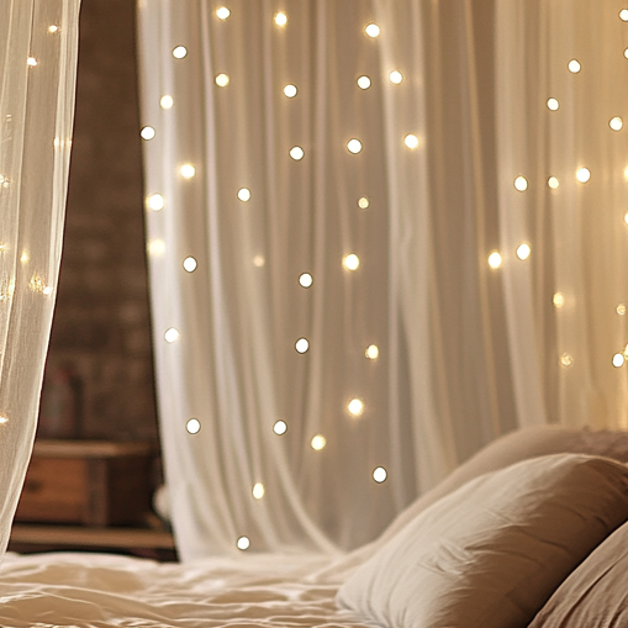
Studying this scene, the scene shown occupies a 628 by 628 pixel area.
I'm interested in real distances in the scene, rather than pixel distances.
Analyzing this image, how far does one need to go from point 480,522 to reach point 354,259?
4.74ft

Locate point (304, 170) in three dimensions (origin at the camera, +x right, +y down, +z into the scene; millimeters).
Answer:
(-30, -413, 4263)

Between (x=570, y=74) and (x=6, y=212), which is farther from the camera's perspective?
(x=570, y=74)

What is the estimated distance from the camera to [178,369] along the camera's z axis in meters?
4.16

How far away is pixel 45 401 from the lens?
20.5 feet

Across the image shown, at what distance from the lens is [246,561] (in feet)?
12.7

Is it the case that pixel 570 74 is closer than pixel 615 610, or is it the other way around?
pixel 615 610

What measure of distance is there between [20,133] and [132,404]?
4.09 meters

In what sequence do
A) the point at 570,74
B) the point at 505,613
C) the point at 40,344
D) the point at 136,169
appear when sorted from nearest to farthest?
the point at 40,344, the point at 505,613, the point at 570,74, the point at 136,169

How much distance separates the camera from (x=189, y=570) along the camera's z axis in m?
3.61

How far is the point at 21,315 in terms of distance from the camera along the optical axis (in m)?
2.27

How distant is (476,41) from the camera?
4.22 meters

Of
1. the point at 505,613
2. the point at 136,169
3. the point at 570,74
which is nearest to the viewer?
the point at 505,613

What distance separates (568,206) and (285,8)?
984 millimetres

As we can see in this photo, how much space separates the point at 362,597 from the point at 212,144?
5.23 feet

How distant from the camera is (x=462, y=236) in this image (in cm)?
419

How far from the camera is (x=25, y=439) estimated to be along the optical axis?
2252mm

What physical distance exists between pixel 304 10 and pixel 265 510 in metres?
1.44

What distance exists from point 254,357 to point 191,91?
778 millimetres

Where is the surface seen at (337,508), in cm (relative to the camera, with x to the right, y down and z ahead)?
(7, 55, 419)

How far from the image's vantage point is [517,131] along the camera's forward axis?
164 inches

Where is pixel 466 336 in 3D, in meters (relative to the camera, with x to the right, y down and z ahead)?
(0.43, 0.06, 4.18)

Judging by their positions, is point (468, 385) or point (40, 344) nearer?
point (40, 344)
